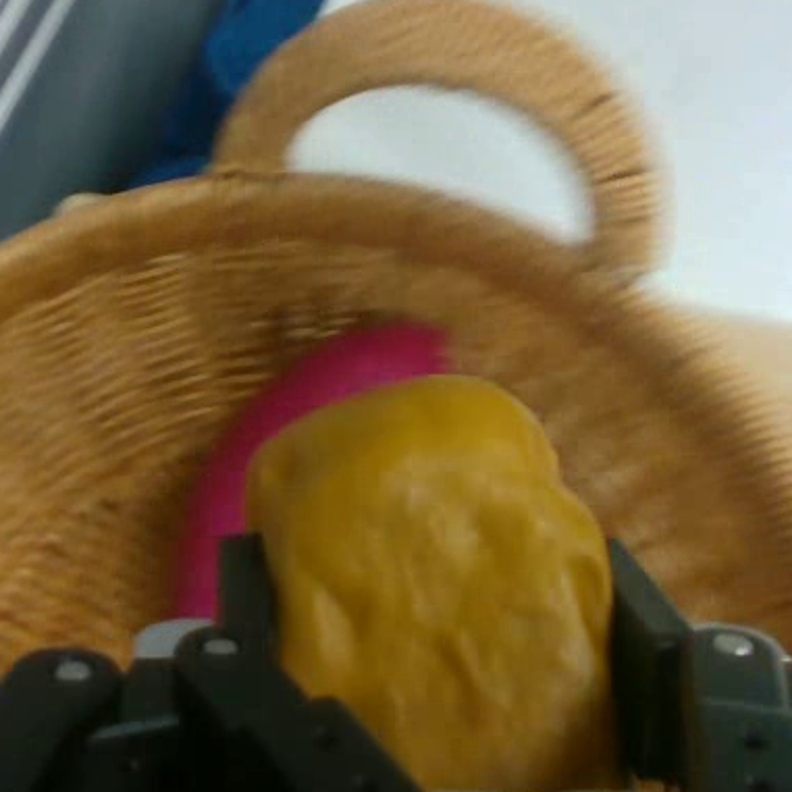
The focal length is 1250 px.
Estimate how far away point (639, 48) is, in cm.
41.2
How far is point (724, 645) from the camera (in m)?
0.134
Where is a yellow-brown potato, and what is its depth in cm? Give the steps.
Pixel: (441, 568)
Edges: (281, 636), (607, 561)
Apparent size = sqrt((607 - 281)**2 + (636 - 561)**2) = 335 px
Real size ~ 4.2 cm
Distance = focal length * real size / apparent size = 1250 * 4.2 / 335 = 15.7 cm
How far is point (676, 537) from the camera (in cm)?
30.9
